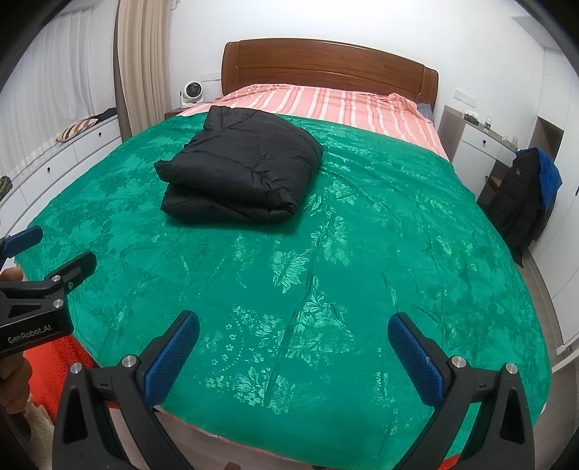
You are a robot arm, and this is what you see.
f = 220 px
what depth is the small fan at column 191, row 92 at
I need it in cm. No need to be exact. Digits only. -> 166
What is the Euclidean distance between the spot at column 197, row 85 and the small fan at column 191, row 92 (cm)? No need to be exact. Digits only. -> 10
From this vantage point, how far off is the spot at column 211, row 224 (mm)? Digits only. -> 394
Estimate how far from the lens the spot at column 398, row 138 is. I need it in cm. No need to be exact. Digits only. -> 104
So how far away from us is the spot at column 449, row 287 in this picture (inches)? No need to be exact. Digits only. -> 12
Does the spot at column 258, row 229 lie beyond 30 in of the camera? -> No
